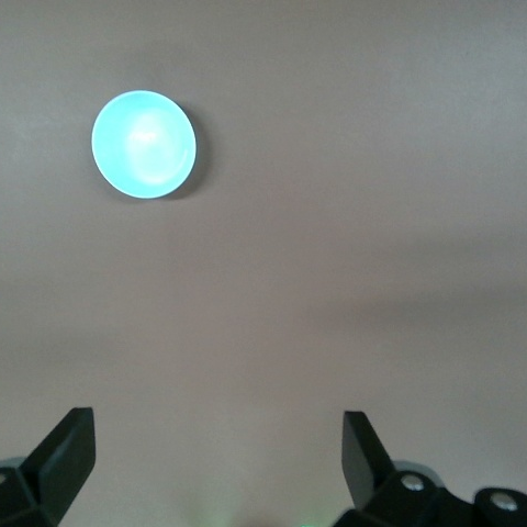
> In the tool frame, what's the up-or-down component of the offset to the blue bowl located at (144, 143) from the tool axis? A rough figure will do.
Target offset 0.17 m up.
> Should the end effector go left or right so it's aligned with the blue bowl located at (144, 143)?
Left!
